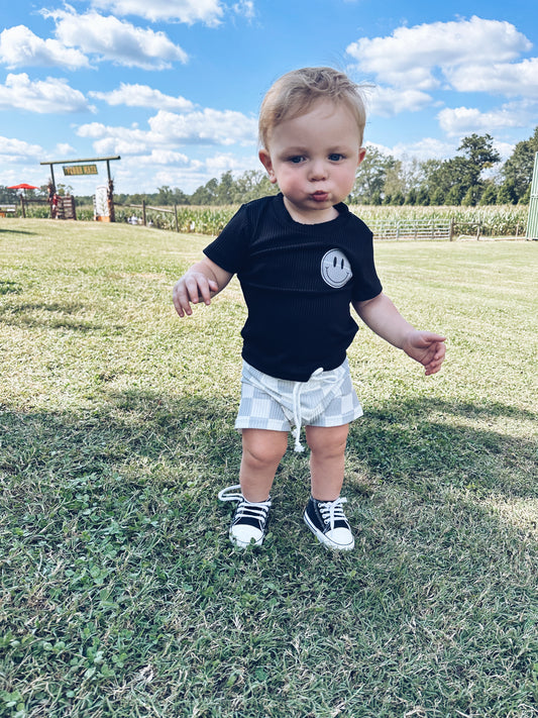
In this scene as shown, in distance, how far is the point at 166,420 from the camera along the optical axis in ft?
8.98

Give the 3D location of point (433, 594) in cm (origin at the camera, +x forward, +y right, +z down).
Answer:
(171, 54, 77)

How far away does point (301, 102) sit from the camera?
5.24 feet

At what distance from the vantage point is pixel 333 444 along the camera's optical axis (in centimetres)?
193

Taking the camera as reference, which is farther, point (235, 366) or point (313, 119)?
point (235, 366)

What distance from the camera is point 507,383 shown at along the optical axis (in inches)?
158

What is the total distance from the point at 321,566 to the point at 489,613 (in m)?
0.54

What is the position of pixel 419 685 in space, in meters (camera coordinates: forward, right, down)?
(1.38, 0.40, 0.87)

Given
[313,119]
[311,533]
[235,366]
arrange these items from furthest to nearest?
1. [235,366]
2. [311,533]
3. [313,119]

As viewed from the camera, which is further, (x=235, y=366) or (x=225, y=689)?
(x=235, y=366)

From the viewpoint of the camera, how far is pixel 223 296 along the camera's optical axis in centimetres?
667

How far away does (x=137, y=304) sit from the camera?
17.7 feet

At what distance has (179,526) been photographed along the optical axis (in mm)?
1918

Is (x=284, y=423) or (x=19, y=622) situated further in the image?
(x=284, y=423)

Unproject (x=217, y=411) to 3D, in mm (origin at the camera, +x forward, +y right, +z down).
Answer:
(2904, -288, 293)

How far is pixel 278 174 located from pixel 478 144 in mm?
62594

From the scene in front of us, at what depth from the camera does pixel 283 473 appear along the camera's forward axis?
7.84 feet

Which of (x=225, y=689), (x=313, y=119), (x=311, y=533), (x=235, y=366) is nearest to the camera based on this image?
(x=225, y=689)

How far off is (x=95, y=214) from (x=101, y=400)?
2647cm

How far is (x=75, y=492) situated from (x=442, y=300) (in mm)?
6568

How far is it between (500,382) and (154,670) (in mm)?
3461

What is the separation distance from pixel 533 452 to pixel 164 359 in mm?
2434

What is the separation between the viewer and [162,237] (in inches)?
707
